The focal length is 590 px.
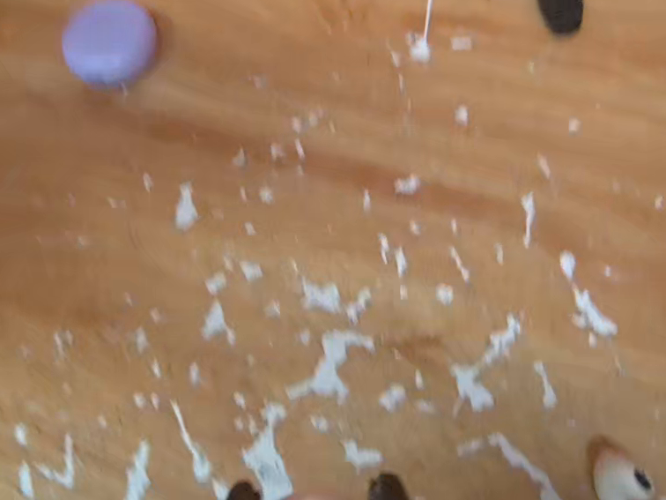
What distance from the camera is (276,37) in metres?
0.31

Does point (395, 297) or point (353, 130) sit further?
point (353, 130)

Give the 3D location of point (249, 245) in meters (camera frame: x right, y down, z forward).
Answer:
(-0.037, -0.003, 0.261)

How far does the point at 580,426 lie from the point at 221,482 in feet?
0.43

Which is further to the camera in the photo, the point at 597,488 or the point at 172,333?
the point at 172,333

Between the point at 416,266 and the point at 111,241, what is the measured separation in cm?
13.6

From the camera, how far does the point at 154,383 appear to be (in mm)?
240

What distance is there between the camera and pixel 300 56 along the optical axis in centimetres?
30.3

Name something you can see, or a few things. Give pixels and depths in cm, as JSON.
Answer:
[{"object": "closed lavender case", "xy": [110, 41], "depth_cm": 29.2}]

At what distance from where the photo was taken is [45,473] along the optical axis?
0.23 meters

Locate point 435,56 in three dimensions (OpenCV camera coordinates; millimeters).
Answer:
(52, -94, 296)

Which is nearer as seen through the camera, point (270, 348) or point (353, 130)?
point (270, 348)

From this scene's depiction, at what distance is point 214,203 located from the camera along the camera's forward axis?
0.27 meters

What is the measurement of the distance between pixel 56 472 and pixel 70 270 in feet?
0.25

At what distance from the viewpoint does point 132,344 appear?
0.25m

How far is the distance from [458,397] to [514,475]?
0.03m

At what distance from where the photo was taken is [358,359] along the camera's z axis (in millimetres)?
238

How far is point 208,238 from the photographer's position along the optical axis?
0.867ft
